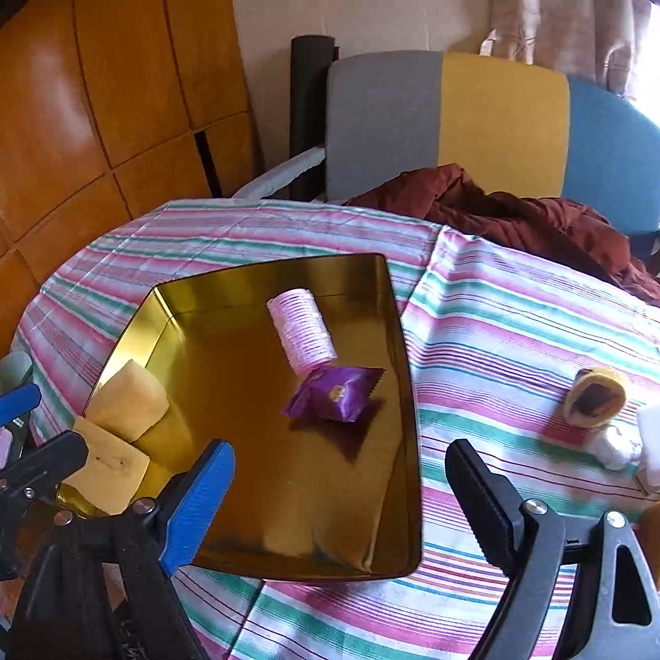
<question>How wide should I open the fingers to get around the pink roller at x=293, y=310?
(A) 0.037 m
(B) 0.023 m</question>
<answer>(A) 0.037 m</answer>
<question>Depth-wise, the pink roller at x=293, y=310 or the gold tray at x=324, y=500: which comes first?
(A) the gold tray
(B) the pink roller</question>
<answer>(A) the gold tray</answer>
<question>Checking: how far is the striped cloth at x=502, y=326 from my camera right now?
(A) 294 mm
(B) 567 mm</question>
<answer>(A) 294 mm</answer>
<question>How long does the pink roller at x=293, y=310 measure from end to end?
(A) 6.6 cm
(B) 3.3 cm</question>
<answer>(A) 6.6 cm</answer>
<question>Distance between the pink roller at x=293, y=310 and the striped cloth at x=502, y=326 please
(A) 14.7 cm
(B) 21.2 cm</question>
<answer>(B) 21.2 cm</answer>
